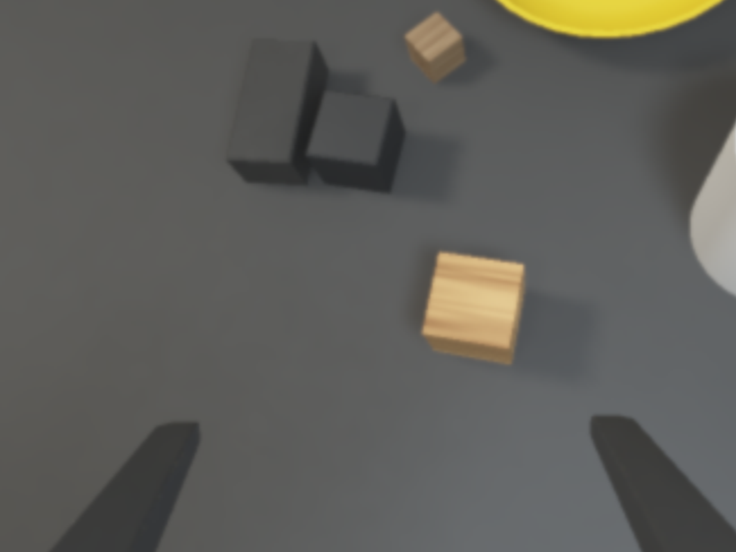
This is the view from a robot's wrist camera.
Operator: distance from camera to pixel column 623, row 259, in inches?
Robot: 14.0 inches
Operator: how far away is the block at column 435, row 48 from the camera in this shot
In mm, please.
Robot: 388 millimeters
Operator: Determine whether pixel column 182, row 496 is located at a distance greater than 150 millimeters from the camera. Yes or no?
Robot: yes
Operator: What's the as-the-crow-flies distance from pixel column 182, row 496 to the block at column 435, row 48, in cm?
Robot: 26.7 centimeters
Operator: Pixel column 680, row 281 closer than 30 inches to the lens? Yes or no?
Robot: yes
